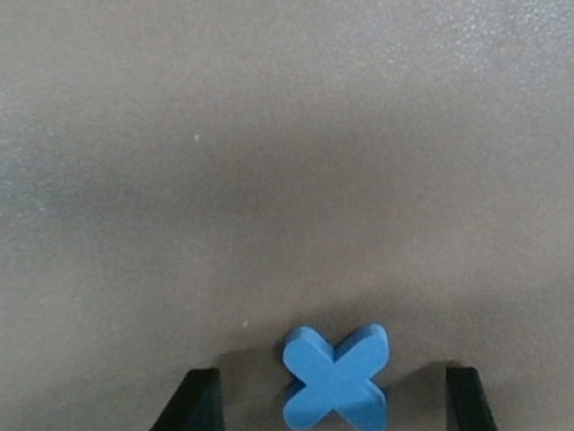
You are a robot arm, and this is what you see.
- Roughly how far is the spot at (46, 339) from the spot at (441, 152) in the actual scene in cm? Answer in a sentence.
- I get 10.4cm.
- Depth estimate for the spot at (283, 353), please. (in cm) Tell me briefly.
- Somewhere near 15.5cm.
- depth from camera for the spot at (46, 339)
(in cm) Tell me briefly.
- 16.9cm from the camera.
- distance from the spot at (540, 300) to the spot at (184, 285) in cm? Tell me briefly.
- Best guess: 8.4cm.
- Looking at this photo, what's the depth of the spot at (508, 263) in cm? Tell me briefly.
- About 15.1cm from the camera.
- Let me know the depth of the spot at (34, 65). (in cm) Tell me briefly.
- Depth: 15.7cm.
